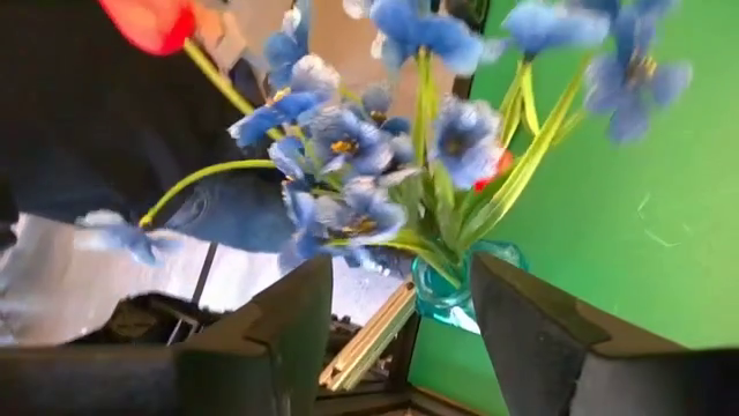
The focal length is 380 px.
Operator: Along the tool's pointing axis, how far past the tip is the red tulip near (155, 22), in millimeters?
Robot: ~71mm
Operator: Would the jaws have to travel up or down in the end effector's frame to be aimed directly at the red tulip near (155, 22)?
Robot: Up
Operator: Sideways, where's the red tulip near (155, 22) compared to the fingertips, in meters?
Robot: Left by 0.097m
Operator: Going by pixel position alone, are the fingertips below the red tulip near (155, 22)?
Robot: Yes
